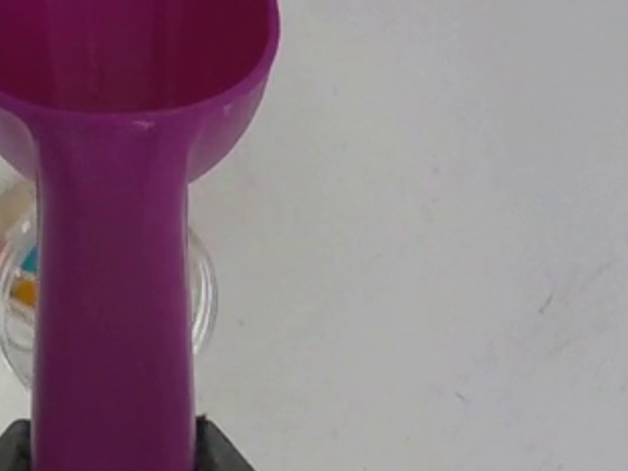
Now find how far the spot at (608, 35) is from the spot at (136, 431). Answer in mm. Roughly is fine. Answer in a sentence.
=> Measured point to point, the spot at (136, 431) and the spot at (608, 35) are 426 mm apart.
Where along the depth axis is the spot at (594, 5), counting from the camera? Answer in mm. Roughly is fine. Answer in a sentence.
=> Looking through the camera, the spot at (594, 5) is about 478 mm away.
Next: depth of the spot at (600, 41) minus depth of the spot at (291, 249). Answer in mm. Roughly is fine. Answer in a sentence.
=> The distance from the camera to the spot at (600, 41) exceeds that to the spot at (291, 249) by 71 mm.
